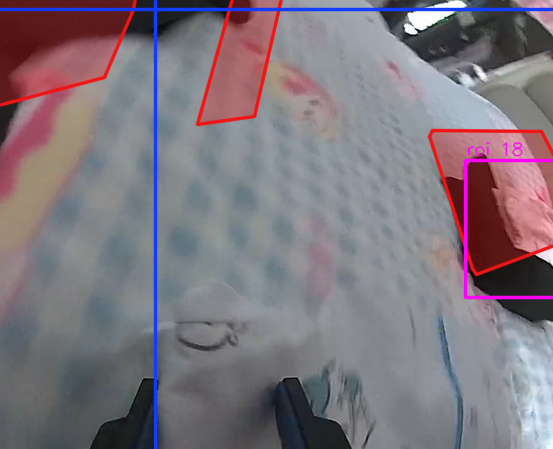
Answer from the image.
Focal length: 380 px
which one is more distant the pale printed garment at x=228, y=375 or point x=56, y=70 point x=56, y=70
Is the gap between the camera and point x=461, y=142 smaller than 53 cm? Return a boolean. false
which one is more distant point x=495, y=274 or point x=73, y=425 point x=495, y=274
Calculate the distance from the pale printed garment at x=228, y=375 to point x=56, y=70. 16.7 cm
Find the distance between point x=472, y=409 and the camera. 28.9 cm
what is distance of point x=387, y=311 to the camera 26.5 cm
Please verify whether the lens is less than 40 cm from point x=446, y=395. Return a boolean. true
